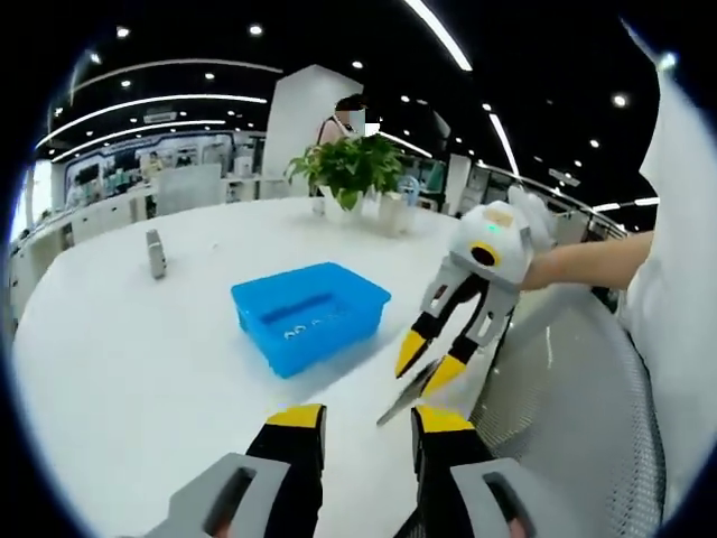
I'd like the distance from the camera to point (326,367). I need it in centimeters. Point (326,367) sits about 24.6 cm away.
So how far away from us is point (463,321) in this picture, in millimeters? The depth is 381 mm.
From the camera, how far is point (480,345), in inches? Roughly 7.8 in.
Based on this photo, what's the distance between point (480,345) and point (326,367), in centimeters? They're about 16.0 cm apart.
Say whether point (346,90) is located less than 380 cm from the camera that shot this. Yes.
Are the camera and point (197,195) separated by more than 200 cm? No.
